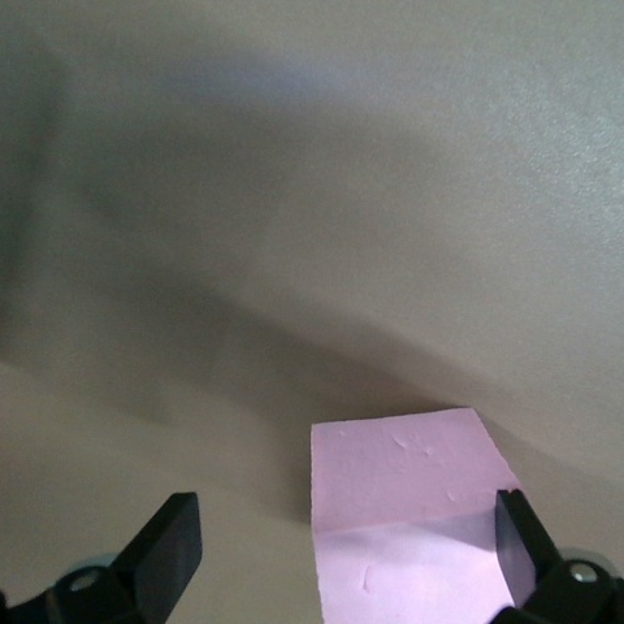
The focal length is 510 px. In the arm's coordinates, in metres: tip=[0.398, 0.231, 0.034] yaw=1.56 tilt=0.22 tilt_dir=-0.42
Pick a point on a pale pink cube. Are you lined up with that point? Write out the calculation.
Pale pink cube: at (398, 515)
Where the gripper would land: (348, 497)
Gap right in the picture ≈ 0.017 m
Gap up in the picture ≈ 0.009 m (measured parallel to the ground, though from here the point appears below the landing spot)
Picture right, in the arm's axes = (cos(yaw), sin(yaw)) = (cos(1.56), sin(1.56)) = (0.011, 1.000)
Picture up, in the arm's axes = (-sin(yaw), cos(yaw)) = (-1.000, 0.011)
Move = gap right × picture right + gap up × picture up = 0.017 × (0.011, 1.000) + 0.009 × (-1.000, 0.011) = (-0.009, 0.017) m
New position = tip + move = (0.398, 0.231) + (-0.009, 0.017) = (0.389, 0.248) m
Length of the move = √((-0.009)² + 0.017²) = 0.019 m
Lined up (within 0.02 m)? 0.019 < 0.02, so yes
